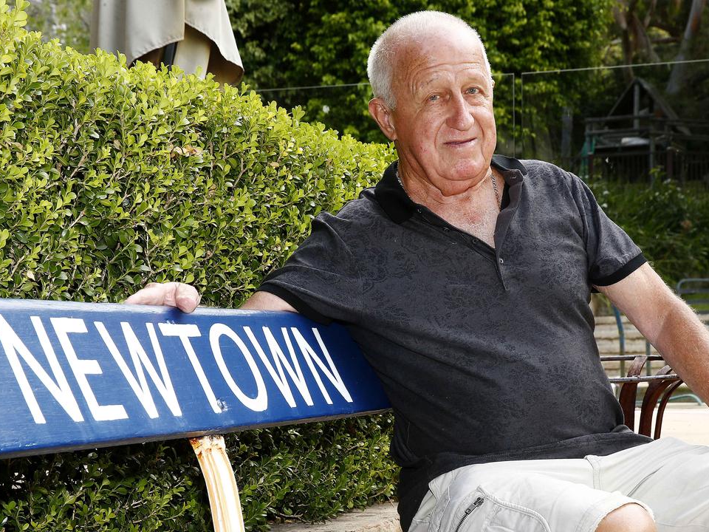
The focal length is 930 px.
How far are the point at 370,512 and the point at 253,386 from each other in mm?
1851

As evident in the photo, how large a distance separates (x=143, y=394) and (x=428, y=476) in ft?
2.82

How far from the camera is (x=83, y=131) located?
222 centimetres

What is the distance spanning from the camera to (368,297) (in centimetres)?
216

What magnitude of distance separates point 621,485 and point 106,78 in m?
1.55

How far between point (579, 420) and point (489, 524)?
42 cm

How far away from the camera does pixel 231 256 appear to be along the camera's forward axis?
2.78 meters

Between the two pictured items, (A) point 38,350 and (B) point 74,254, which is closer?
(A) point 38,350

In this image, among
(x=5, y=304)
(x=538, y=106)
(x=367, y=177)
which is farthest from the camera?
(x=538, y=106)

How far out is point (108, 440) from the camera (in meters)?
1.40

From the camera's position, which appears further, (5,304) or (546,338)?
(546,338)

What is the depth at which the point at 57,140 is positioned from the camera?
84.7 inches

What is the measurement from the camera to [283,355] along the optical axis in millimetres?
1917

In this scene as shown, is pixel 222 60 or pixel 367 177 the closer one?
pixel 367 177

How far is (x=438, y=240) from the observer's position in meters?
2.24

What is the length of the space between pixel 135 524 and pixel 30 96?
44.7 inches

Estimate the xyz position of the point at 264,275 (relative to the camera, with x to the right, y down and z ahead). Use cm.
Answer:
(-28, 3, 292)

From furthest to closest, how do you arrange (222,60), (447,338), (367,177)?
(222,60) → (367,177) → (447,338)

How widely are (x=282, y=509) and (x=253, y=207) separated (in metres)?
1.08

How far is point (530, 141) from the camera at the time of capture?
27.2 feet

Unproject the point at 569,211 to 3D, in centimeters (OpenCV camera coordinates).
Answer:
(55, -14, 236)

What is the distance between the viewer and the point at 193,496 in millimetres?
2710

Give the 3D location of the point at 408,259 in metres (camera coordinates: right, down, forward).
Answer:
(0.13, -0.01, 2.21)
